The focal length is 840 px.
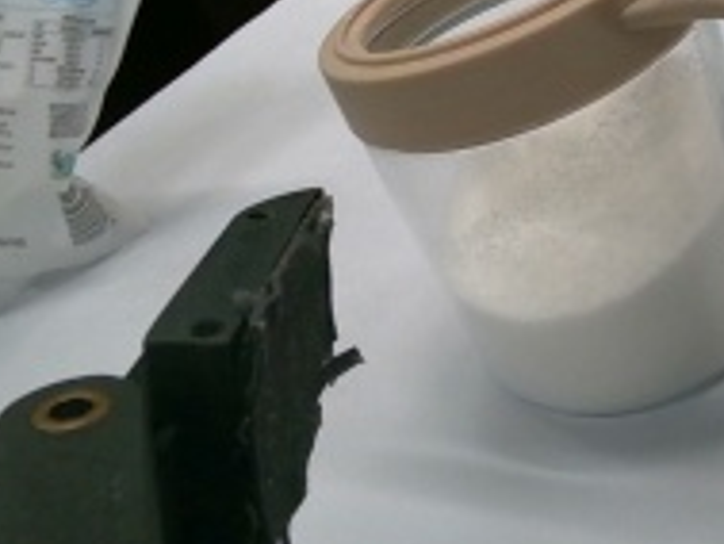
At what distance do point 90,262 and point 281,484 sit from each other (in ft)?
1.106

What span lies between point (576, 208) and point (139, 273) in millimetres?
254

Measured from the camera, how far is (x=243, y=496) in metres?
0.077

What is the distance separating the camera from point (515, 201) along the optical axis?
0.152 metres

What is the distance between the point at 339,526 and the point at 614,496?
2.62 inches

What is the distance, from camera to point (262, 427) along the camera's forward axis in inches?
3.07

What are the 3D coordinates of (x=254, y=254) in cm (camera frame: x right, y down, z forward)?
(-1.1, -0.2, 8.8)

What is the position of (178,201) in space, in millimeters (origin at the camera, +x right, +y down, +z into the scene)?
(-87, -35, 416)

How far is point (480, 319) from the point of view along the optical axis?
0.185 metres

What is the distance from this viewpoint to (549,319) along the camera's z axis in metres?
0.170

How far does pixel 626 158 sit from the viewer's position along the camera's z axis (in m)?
0.145

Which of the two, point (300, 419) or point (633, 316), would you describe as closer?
point (300, 419)

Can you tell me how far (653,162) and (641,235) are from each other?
15mm

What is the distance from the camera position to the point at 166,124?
1.724 ft

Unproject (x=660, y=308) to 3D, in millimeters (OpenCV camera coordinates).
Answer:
(61, 8, 164)

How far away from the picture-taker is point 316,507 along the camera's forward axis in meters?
0.210

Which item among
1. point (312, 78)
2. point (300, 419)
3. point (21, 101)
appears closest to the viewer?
point (300, 419)

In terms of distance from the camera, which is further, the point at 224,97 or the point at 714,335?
the point at 224,97

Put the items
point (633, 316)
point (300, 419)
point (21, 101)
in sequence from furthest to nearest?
1. point (21, 101)
2. point (633, 316)
3. point (300, 419)

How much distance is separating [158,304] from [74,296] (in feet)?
0.206

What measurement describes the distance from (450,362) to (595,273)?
0.075m

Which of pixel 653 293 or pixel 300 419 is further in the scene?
pixel 653 293

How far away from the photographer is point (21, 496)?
6.4 centimetres
